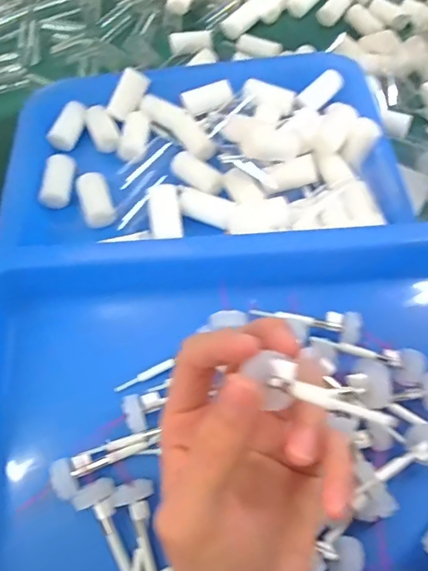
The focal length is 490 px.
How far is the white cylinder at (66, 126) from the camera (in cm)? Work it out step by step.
Opposite edges: (80, 103), (55, 149)
Actual size ≈ 4.4 cm
Size in the image = √((80 - 55)² + (149 - 103)²) = 52 px
Depth = focal length · actual size / size in the image = 490 · 4.4 / 52 = 41.5 cm
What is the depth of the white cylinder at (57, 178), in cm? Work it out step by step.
Opposite edges: (64, 154), (51, 209)
Actual size ≈ 4.3 cm
Size in the image = √((64 - 51)² + (209 - 154)²) = 57 px
Depth = focal length · actual size / size in the image = 490 · 4.3 / 57 = 37.0 cm
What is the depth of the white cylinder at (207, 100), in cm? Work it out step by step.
Opposite edges: (184, 106), (232, 90)
Actual size ≈ 4.3 cm
Size in the image = √((232 - 184)² + (106 - 90)²) = 51 px
Depth = focal length · actual size / size in the image = 490 · 4.3 / 51 = 41.3 cm
